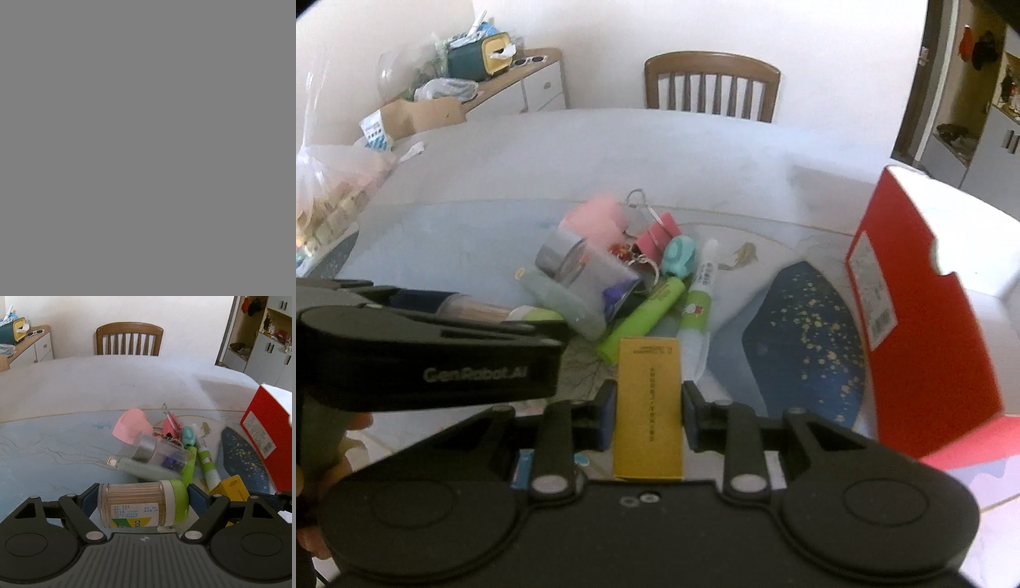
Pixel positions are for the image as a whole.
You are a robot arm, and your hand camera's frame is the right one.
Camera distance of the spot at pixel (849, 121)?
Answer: about 92.4cm
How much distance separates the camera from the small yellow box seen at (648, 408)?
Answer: about 12.8cm
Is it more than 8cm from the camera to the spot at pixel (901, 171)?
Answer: yep
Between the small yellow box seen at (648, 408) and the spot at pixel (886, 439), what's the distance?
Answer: about 16.8cm
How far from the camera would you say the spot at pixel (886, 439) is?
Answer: about 16.9cm
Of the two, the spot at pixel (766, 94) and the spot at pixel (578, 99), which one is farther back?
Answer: the spot at pixel (578, 99)
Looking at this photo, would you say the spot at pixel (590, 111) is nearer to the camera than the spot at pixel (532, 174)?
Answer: nope
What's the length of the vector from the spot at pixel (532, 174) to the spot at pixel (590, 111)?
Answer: about 22.5cm
